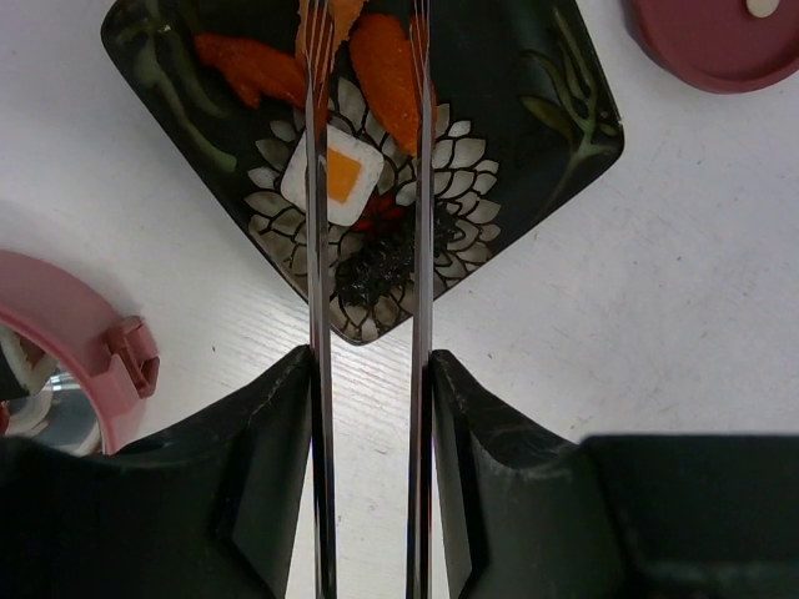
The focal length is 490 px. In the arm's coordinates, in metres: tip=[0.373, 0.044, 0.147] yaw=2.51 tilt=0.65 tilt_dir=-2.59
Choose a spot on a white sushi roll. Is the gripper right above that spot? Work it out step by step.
White sushi roll: pixel (353, 161)
Going straight down, the gripper lands at: (316, 268)
Gap right in the image ~ 0.015 m
Gap up in the image ~ 0.057 m
Image right, in the arm's axes = (cos(yaw), sin(yaw)) = (cos(2.51), sin(2.51)) = (-0.807, 0.590)
Image up, in the arm's axes = (-sin(yaw), cos(yaw)) = (-0.590, -0.807)
Move = gap right * image right + gap up * image up = 0.015 * (-0.807, 0.590) + 0.057 * (-0.590, -0.807) = (-0.046, -0.037) m
New position = tip + move = (0.373, 0.044) + (-0.046, -0.037) = (0.327, 0.007) m
Distance to move = sqrt((-0.046)**2 + (-0.037)**2) = 0.059 m
Lined up (within 0.02 m)? 0.059 >= 0.02, so no
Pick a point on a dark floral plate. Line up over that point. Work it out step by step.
Dark floral plate: pixel (528, 117)
Going straight down, the gripper lands at: (316, 268)
Gap right in the image ~ 0.115 m
Gap up in the image ~ 0.080 m
Image right, in the arm's axes = (cos(yaw), sin(yaw)) = (cos(2.51), sin(2.51)) = (-0.807, 0.590)
Image up, in the arm's axes = (-sin(yaw), cos(yaw)) = (-0.590, -0.807)
Move = gap right * image right + gap up * image up = 0.115 * (-0.807, 0.590) + 0.080 * (-0.590, -0.807) = (-0.140, 0.003) m
New position = tip + move = (0.373, 0.044) + (-0.140, 0.003) = (0.233, 0.047) m
Distance to move = sqrt((-0.140)**2 + 0.003**2) = 0.140 m
Lined up to begin with (within 0.02 m)? 0.140 >= 0.02, so no
